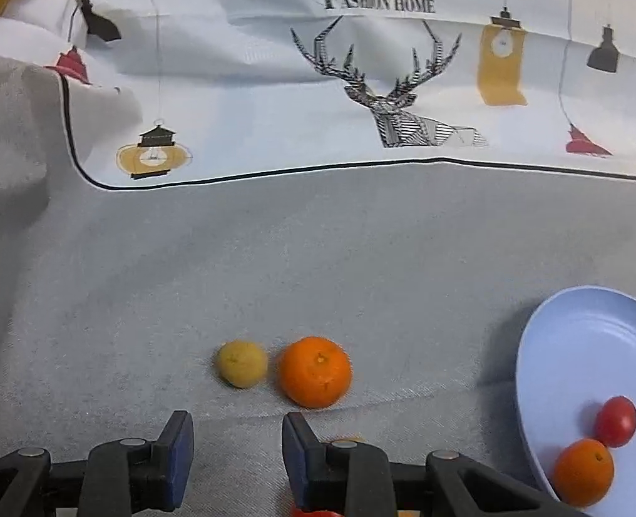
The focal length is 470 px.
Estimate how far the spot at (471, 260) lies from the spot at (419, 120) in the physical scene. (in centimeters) 18.4 centimeters or so.
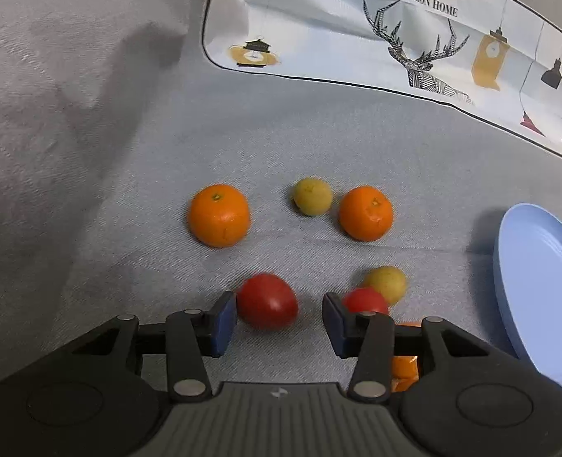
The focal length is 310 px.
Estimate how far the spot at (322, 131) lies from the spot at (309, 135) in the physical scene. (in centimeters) 1.5 centimeters or so.
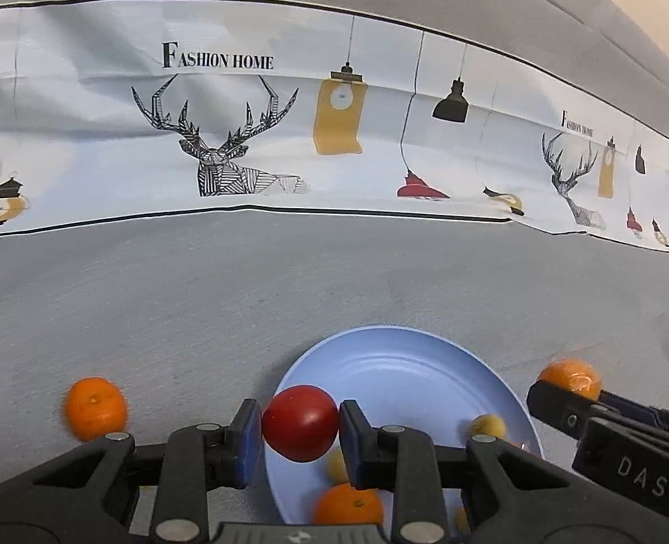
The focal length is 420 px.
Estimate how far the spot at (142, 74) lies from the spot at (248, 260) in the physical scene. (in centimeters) 23.9 centimeters or so.
